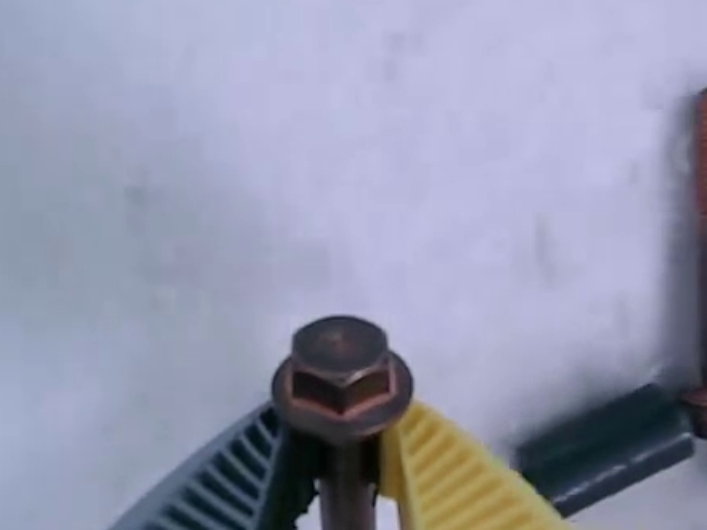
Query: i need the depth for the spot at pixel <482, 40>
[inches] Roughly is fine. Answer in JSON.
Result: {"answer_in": 6}
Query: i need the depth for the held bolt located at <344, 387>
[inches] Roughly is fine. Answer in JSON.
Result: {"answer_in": 4}
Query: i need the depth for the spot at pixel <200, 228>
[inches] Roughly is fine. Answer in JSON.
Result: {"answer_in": 6}
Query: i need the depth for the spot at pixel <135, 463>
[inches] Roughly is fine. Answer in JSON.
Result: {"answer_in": 7}
